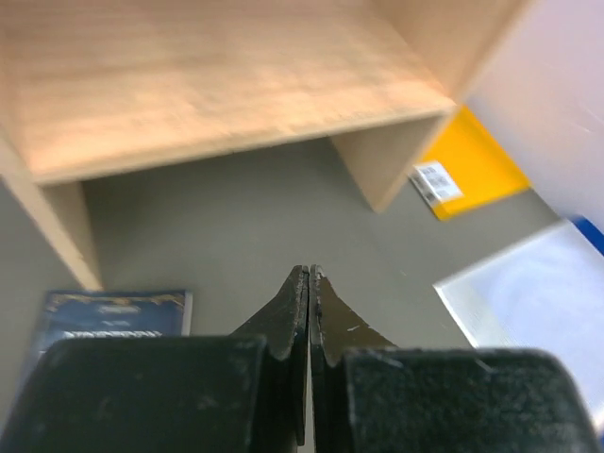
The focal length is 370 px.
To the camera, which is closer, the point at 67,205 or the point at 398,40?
the point at 67,205

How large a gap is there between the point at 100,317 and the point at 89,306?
0.059 ft

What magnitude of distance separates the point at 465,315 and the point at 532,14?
0.508 meters

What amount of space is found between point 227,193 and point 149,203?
10.2cm

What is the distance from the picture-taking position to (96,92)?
0.275 m

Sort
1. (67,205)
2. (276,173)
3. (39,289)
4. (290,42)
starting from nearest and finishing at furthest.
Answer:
(67,205) → (290,42) → (39,289) → (276,173)

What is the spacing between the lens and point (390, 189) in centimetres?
51.0

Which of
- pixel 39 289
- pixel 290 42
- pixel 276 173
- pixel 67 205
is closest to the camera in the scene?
pixel 67 205

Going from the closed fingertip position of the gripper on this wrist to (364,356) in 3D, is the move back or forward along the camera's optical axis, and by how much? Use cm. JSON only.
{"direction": "back", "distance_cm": 11.6}

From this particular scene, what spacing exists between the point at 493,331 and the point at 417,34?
1.274ft

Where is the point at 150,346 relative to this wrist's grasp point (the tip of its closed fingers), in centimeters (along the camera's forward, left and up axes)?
(-11.6, 1.5, 0.8)

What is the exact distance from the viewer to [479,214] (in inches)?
23.84

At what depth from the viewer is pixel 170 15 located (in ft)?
1.120

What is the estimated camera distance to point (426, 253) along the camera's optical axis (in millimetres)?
540

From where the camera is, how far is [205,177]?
0.516 metres

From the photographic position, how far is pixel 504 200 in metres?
0.637

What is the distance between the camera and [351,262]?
19.78 inches

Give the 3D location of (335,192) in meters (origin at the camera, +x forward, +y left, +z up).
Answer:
(0.558, -0.043, 0.053)

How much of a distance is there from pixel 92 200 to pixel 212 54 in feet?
0.848

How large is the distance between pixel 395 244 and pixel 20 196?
1.430 ft

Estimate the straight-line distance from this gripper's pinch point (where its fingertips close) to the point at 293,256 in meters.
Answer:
0.338

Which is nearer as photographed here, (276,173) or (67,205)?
(67,205)

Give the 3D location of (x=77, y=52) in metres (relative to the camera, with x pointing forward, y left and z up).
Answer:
(0.291, 0.183, 0.140)

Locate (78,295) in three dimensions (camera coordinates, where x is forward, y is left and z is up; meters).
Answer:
(0.387, 0.242, -0.073)

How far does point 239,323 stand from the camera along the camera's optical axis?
1.400 feet

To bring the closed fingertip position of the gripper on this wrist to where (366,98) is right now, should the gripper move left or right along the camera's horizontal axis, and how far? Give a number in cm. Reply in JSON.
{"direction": "right", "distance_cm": 5.5}
